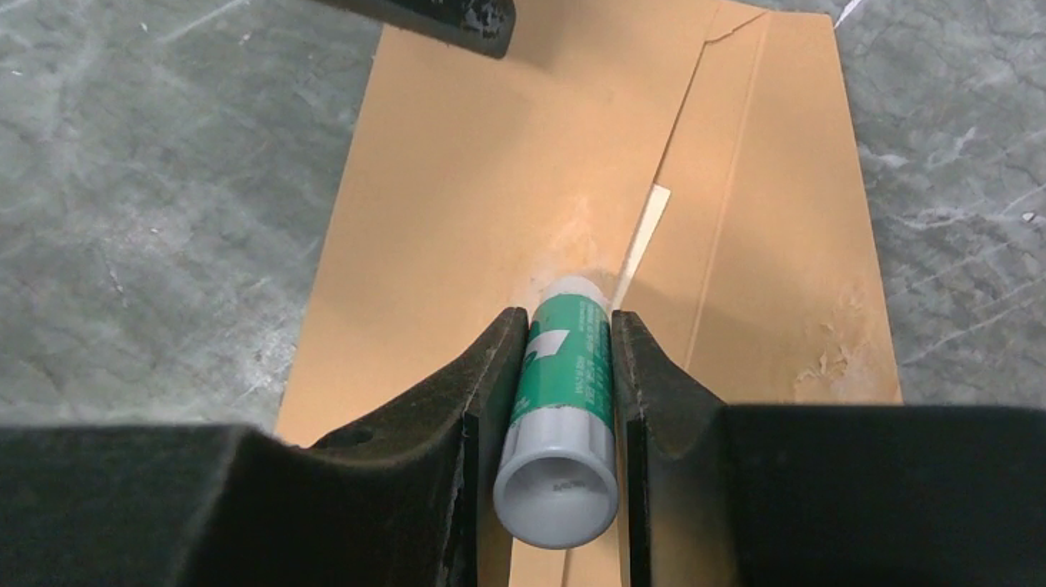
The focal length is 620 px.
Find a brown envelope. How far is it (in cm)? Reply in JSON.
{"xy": [507, 150], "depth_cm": 18.2}
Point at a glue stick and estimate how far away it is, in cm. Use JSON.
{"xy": [553, 486], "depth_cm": 9.6}
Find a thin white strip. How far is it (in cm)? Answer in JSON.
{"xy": [659, 193], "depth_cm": 18.3}
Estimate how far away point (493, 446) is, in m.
0.100
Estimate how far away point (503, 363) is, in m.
0.112
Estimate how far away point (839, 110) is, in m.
0.187
